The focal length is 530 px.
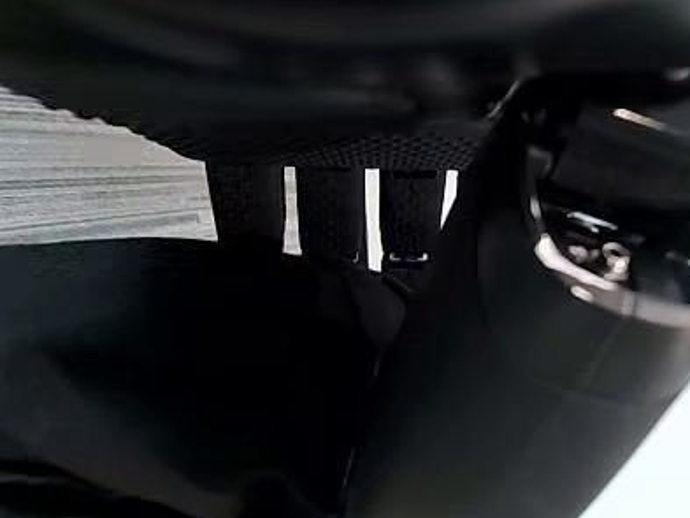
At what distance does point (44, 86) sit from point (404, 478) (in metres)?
0.066

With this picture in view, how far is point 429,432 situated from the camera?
69 millimetres

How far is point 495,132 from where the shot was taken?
63 millimetres

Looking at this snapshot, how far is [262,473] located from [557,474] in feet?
0.154

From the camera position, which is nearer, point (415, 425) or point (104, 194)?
point (415, 425)

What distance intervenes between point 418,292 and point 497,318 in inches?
0.64

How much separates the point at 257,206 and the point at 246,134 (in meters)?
0.038

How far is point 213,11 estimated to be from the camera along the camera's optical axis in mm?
55

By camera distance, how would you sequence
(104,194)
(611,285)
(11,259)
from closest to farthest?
(611,285)
(11,259)
(104,194)

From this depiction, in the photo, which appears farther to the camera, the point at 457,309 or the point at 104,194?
the point at 104,194

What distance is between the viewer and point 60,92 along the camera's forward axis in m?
0.065

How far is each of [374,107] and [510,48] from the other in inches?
0.69

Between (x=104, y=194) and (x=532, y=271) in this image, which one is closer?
(x=532, y=271)

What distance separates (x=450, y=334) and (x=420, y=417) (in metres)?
0.013

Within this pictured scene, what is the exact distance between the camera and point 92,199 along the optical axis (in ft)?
2.729

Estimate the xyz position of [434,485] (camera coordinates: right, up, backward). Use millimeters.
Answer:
(12, -31, -70)

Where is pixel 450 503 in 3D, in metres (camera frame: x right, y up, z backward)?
(0.014, -0.033, -0.070)

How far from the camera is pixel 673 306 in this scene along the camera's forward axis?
2.08 inches

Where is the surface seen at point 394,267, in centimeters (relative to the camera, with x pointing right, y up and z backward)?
(1.3, -0.2, -13.5)

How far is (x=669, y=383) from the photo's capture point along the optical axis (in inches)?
2.24

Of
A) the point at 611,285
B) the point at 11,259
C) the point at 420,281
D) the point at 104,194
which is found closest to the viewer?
the point at 611,285

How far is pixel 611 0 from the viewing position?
49mm

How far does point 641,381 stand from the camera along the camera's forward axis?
2.23 inches
